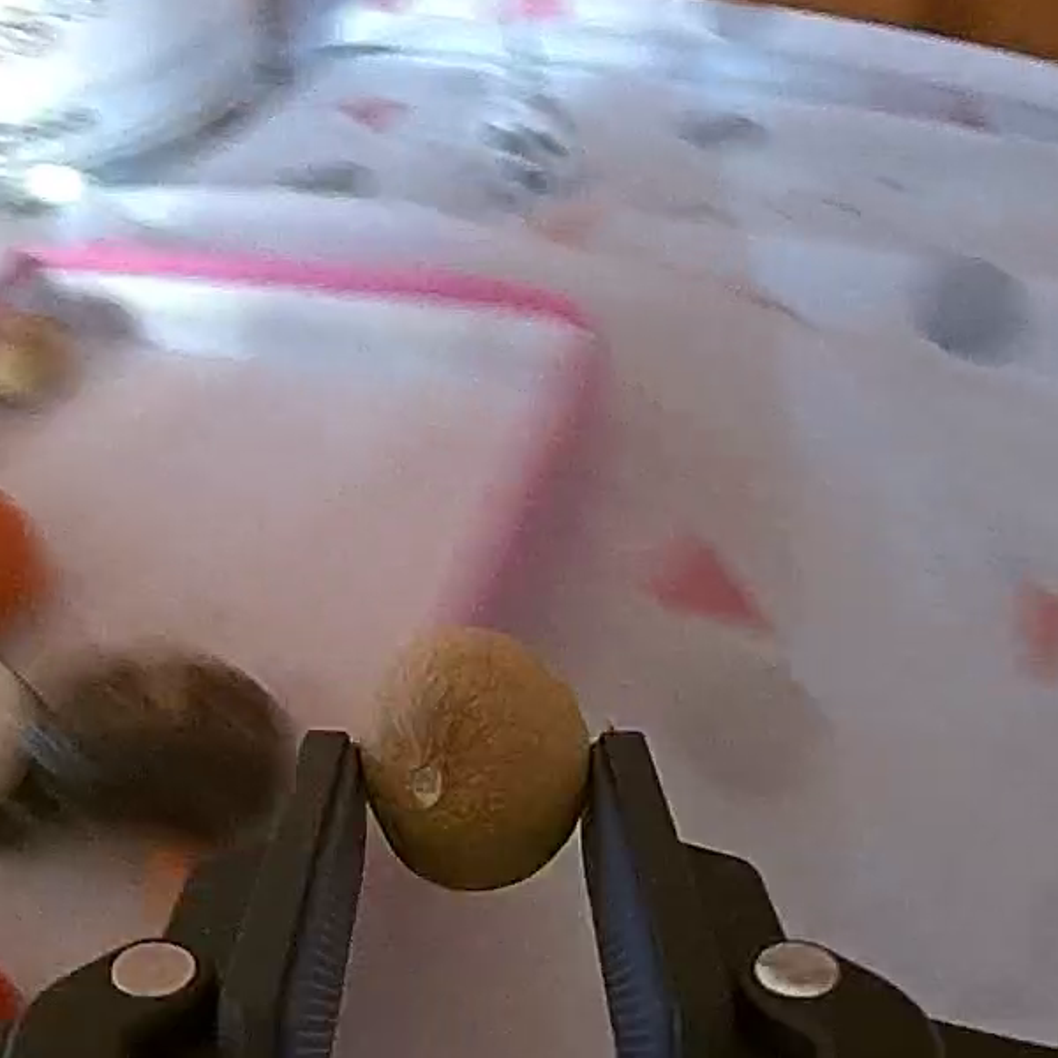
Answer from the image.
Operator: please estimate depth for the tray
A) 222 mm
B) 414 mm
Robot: A
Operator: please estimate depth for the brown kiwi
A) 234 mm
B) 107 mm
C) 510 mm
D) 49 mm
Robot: B
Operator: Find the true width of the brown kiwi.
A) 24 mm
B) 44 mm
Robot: A
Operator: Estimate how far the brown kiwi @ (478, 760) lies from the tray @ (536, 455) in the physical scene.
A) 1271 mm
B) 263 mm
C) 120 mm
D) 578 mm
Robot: C
